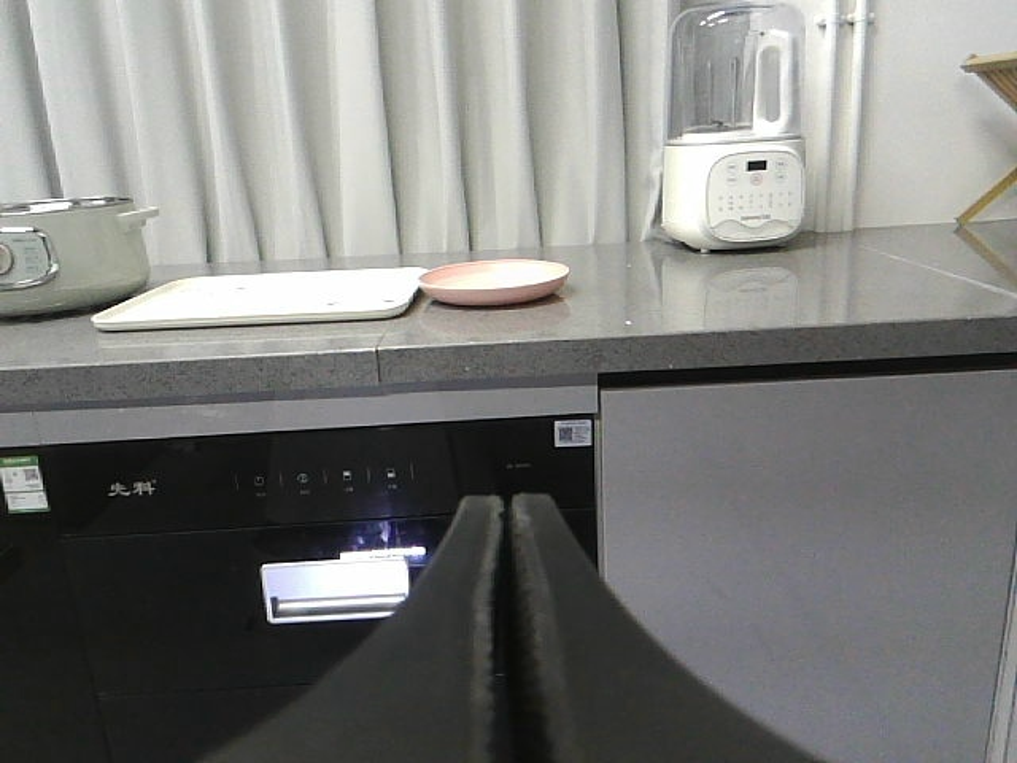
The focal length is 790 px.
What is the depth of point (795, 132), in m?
1.207
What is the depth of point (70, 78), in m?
1.346
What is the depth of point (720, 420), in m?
0.844
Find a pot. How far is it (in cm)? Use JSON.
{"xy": [72, 253], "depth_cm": 100.7}
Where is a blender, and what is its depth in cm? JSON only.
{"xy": [736, 147], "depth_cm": 118.1}
